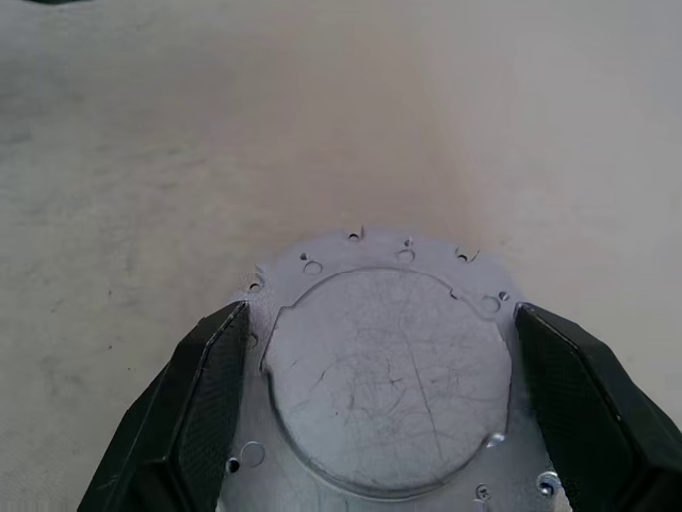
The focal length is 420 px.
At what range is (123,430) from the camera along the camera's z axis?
66mm

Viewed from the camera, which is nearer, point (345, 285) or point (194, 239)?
point (345, 285)

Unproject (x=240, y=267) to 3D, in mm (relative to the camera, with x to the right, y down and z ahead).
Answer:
(-31, 3, 136)

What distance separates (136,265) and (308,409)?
80 millimetres

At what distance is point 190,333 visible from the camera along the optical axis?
0.086 metres

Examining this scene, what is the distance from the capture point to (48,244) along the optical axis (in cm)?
13.9

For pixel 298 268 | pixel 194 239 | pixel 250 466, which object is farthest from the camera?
pixel 194 239

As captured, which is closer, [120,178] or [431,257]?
[431,257]

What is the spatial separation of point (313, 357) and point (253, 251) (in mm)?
57

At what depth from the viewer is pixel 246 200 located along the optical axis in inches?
6.01

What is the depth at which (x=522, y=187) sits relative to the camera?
0.160m

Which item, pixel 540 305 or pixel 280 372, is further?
pixel 540 305

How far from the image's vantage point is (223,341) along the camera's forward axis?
86 mm

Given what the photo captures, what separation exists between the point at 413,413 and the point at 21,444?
3.72 inches

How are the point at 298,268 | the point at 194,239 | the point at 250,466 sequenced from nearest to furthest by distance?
the point at 250,466 → the point at 298,268 → the point at 194,239

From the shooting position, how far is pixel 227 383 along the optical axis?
0.277 feet

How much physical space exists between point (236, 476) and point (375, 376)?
35mm

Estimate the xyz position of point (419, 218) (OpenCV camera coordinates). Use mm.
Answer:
(30, -14, 150)

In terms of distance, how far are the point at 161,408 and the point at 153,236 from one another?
8.8 cm

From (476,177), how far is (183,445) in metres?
0.139

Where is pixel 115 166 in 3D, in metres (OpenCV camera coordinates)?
(-0.085, -0.035, 0.161)

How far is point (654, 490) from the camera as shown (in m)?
0.060

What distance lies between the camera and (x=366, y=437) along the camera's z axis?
8.4 cm
